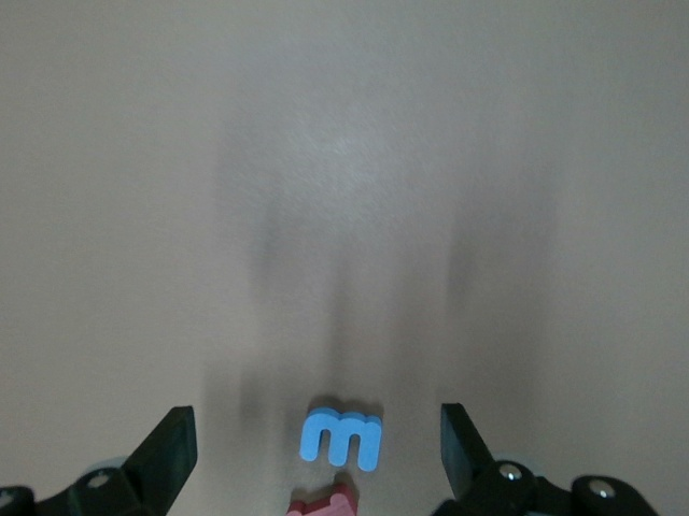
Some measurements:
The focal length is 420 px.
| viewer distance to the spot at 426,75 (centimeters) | 19.0 |
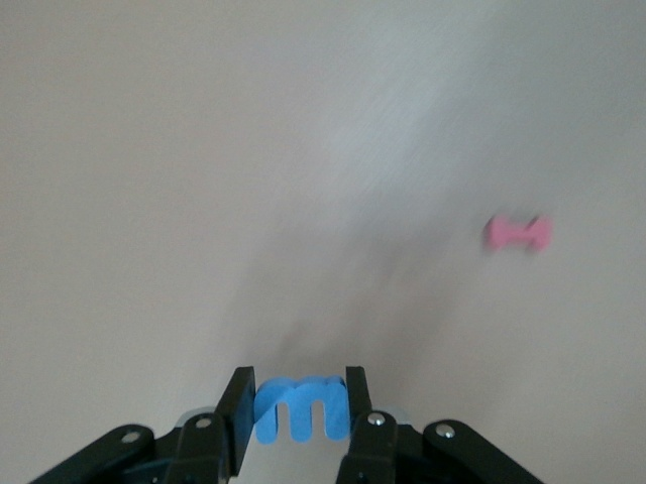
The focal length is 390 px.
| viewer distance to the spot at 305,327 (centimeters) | 23.6 |
